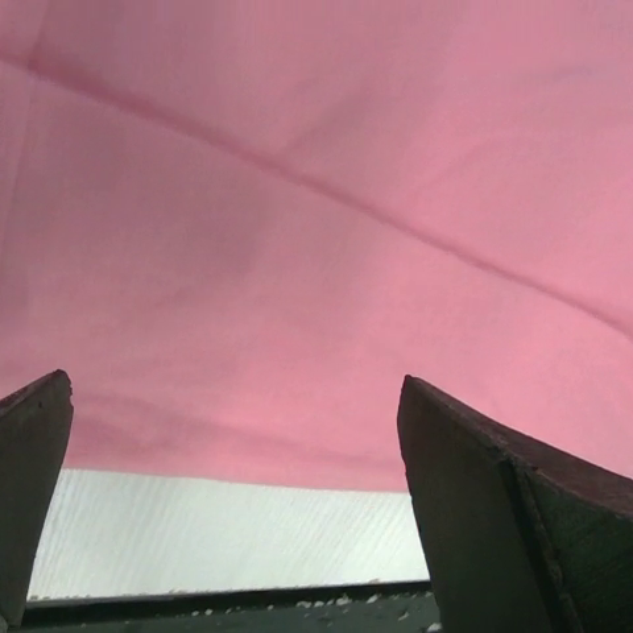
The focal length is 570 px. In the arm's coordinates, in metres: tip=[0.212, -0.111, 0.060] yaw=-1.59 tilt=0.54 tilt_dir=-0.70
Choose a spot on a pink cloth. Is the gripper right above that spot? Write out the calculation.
Pink cloth: pixel (260, 205)
Going straight down, the gripper lands at: (178, 308)
Error right in the image ≈ 0.027 m
Error up in the image ≈ 0.034 m
Image right, in the arm's axes = (cos(yaw), sin(yaw)) = (cos(-1.59), sin(-1.59)) = (-0.019, -1.000)
Image up, in the arm's axes = (-sin(yaw), cos(yaw)) = (1.000, -0.019)
Move = error right × image right + error up × image up = 0.027 × (-0.019, -1.000) + 0.034 × (1.000, -0.019) = (0.033, -0.028) m
Goal = tip + move = (0.212, -0.111) + (0.033, -0.028) = (0.245, -0.139) m
Distance to move = √(0.033² + (-0.028)²) = 0.043 m
Lined up (within 0.02 m)? 0.043 ≥ 0.02, so no
